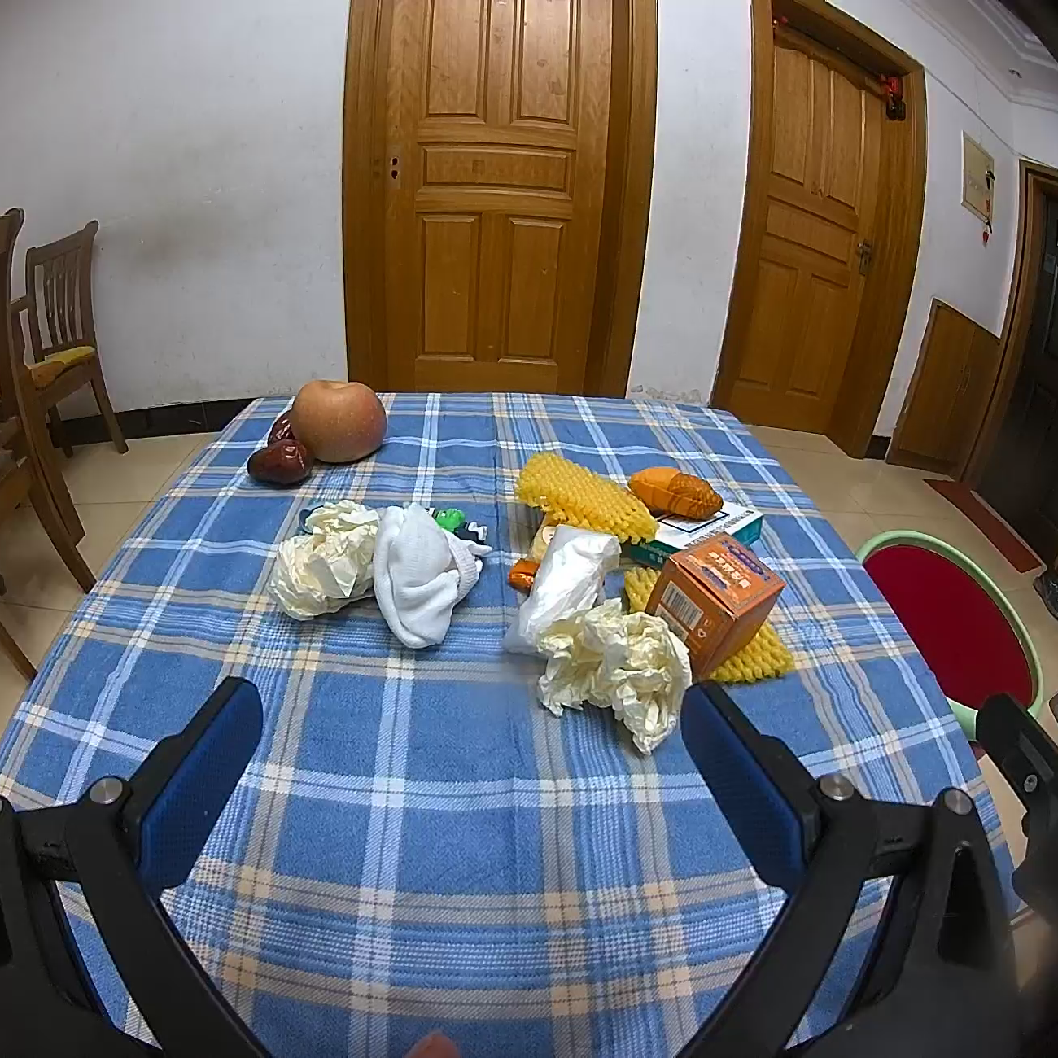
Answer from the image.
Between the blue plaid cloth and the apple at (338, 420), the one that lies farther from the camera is the apple.
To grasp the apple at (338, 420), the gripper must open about 75 mm.
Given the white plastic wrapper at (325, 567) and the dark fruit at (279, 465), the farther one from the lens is the dark fruit.
